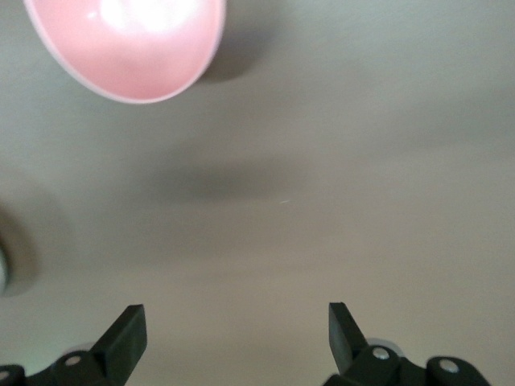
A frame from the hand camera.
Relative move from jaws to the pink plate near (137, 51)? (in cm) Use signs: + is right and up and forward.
(-9.3, +16.9, +12.1)
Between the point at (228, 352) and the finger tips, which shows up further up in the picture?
the finger tips
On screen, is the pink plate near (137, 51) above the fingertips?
yes
